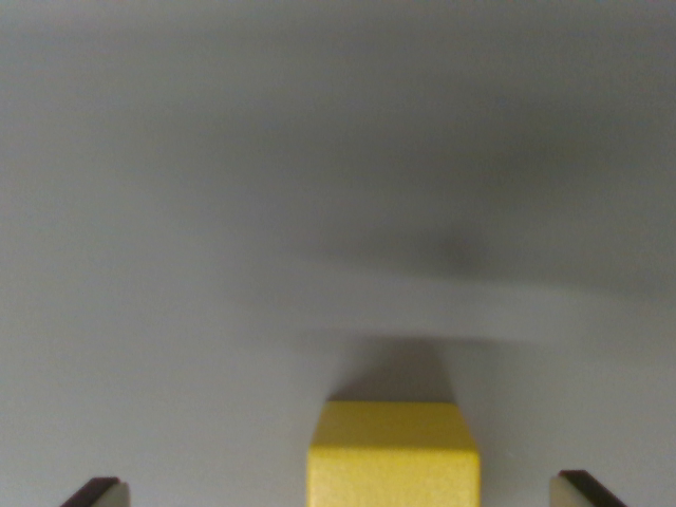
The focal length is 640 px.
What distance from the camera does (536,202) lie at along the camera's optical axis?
0.661 ft

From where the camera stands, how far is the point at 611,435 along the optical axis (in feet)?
0.674

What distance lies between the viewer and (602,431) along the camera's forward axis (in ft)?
0.674

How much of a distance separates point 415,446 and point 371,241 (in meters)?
0.066

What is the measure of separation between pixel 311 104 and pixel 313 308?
0.065m

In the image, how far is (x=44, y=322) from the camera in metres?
0.210

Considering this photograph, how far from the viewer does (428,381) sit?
0.679ft

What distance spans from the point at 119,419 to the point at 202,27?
128 mm

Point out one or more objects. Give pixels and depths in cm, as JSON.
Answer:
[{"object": "yellow cube", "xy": [393, 455], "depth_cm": 16.6}]

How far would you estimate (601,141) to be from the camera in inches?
7.85

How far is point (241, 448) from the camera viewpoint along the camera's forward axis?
211mm

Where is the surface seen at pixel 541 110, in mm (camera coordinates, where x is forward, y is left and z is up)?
(199, -61, 46)

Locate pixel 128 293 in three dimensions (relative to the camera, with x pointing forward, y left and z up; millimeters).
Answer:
(209, 69, -11)

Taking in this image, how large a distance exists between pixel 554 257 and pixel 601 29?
70 mm

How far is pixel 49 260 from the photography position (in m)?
0.209
